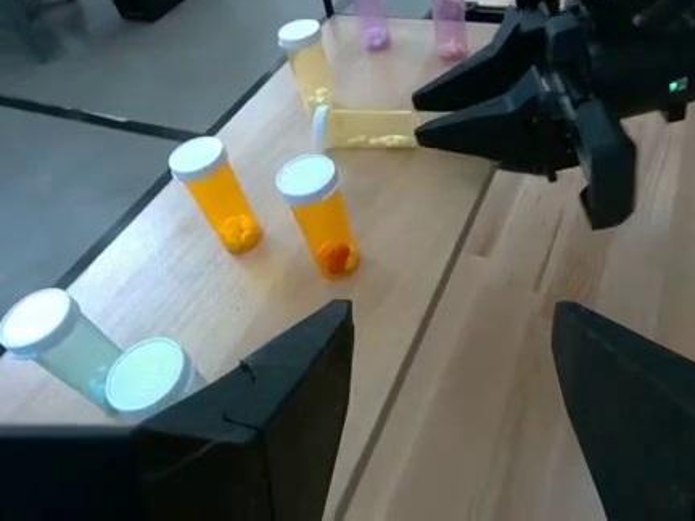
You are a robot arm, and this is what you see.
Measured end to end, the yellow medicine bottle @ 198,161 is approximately 6.5 centimetres.
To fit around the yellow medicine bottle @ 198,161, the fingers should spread 2.2 centimetres.
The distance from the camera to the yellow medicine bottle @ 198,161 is 24.2 centimetres.
